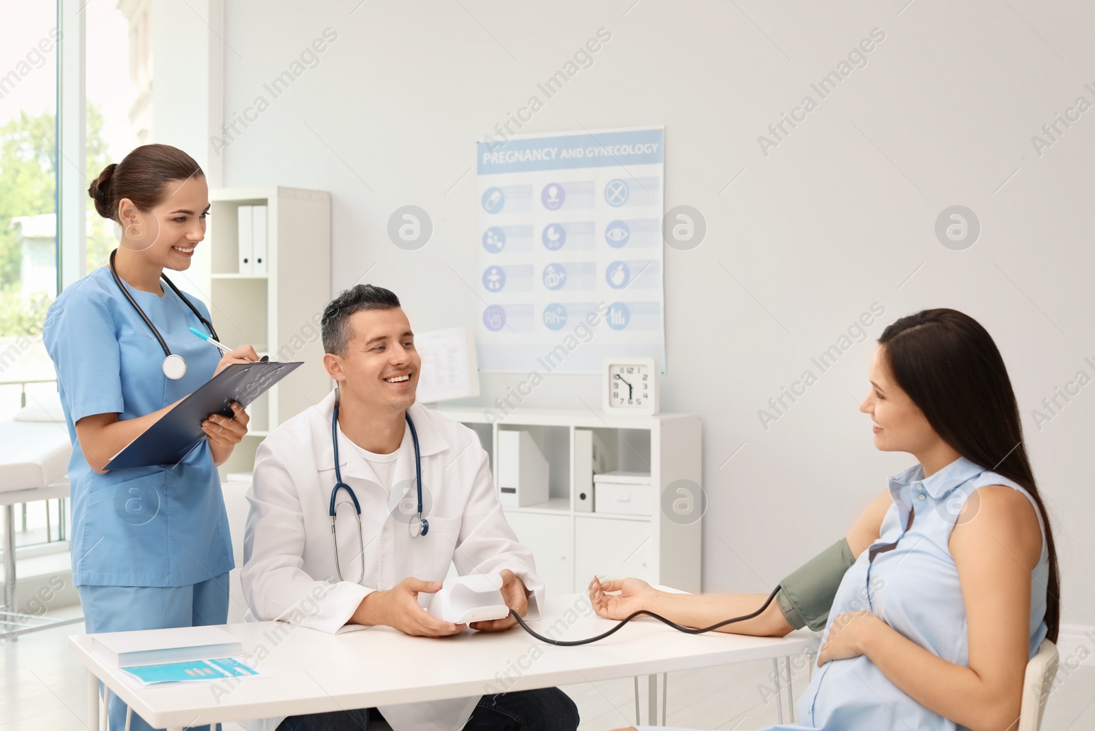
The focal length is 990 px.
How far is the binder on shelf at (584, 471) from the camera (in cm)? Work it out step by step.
Edge pixels: (592, 430), (592, 511)
Real size ≈ 33.5 cm
Size in pixels = 511 − 430 = 81 px
Distance = focal length × real size ÷ size in pixels = 990 × 33.5 ÷ 81 = 409.4 cm
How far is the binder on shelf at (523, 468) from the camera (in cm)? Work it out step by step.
Edge pixels: (523, 430), (523, 506)
Real size ≈ 32.0 cm
Size in pixels = 506 − 430 = 76 px
Distance = focal length × real size ÷ size in pixels = 990 × 32.0 ÷ 76 = 416.8 cm
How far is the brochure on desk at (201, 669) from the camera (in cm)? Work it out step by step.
Edge pixels: (123, 669), (262, 675)
Real size ≈ 19.8 cm
Size in pixels = √((262 − 123)² + (675 − 669)²) = 139 px
Distance = focal length × real size ÷ size in pixels = 990 × 19.8 ÷ 139 = 141.0 cm
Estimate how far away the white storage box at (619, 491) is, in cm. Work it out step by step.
Edge pixels: (594, 494), (652, 494)
Real size ≈ 23.3 cm
Size in pixels = 652 − 594 = 58 px
Distance = focal length × real size ÷ size in pixels = 990 × 23.3 ÷ 58 = 397.7 cm
